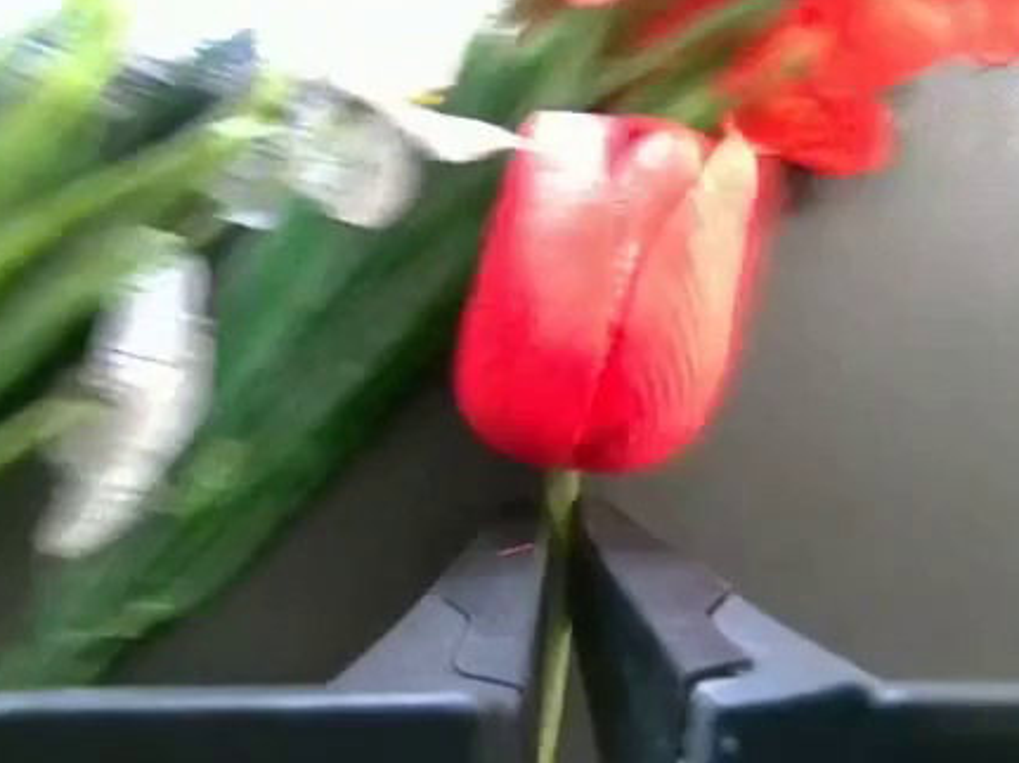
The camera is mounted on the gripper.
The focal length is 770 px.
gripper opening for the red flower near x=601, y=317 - 0.03 m
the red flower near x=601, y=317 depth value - 0.08 m
